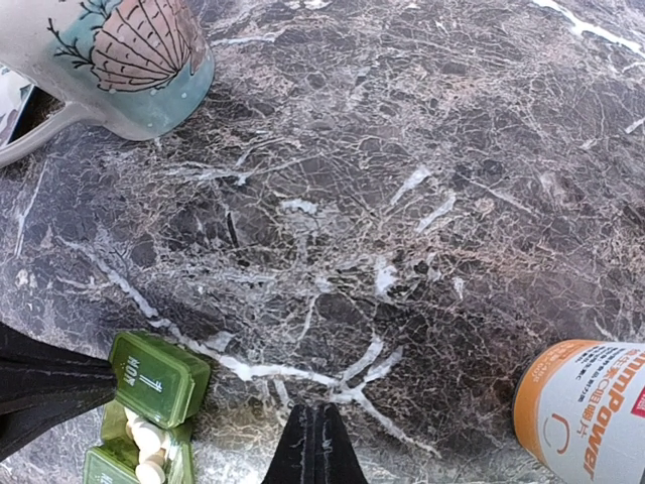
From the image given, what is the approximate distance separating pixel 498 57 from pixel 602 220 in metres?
0.098

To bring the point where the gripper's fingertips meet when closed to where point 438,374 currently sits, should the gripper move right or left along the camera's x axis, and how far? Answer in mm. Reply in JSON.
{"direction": "right", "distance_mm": 49}

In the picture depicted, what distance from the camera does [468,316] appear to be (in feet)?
0.414

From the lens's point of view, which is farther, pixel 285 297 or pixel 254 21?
pixel 254 21

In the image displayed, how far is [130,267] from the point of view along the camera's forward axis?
0.157m

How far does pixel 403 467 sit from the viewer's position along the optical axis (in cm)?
11.7

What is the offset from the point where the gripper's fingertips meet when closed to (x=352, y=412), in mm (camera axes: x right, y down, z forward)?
(15, 16, 32)

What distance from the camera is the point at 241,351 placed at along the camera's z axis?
5.46 inches

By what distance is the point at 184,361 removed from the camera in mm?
120

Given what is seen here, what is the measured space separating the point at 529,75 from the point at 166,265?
208 mm

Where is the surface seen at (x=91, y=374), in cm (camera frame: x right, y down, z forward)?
(-8.0, 4.8, 10.1)

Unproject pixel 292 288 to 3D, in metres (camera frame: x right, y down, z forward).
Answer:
(-0.008, 0.019, 0.141)

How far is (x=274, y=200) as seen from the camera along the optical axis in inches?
5.93

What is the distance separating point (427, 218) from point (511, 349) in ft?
0.213

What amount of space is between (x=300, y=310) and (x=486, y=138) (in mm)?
113

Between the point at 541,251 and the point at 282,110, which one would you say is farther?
the point at 282,110

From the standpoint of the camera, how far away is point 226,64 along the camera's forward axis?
0.174 m

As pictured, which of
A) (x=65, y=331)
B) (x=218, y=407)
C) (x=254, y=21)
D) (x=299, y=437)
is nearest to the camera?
(x=299, y=437)

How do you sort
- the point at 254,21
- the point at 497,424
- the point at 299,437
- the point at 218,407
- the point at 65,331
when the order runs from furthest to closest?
the point at 254,21
the point at 65,331
the point at 218,407
the point at 497,424
the point at 299,437

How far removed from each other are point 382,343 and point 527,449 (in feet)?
0.243

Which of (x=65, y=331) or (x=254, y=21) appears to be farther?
(x=254, y=21)

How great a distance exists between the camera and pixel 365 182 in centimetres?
14.5

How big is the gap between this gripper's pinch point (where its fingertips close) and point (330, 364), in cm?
3.9

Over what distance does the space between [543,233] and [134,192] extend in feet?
0.656

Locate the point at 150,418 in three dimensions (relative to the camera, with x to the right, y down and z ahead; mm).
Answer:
(-64, 69, 114)

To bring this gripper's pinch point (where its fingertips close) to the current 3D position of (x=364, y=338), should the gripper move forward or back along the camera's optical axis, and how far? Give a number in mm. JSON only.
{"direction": "forward", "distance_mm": 38}

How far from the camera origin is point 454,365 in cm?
12.3
